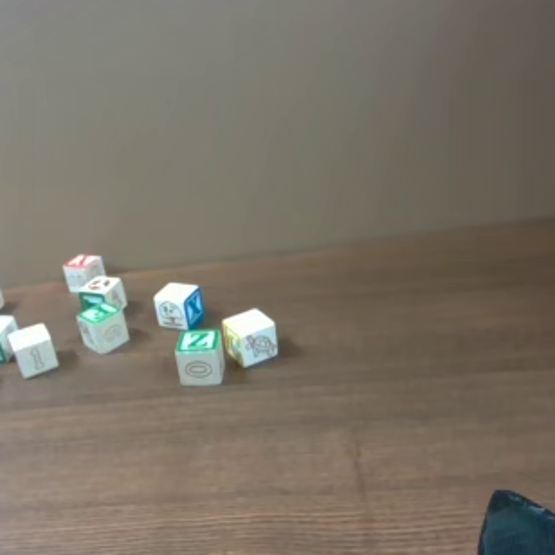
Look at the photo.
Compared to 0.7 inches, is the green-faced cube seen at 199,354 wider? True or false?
True.
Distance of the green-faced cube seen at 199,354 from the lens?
423 millimetres.
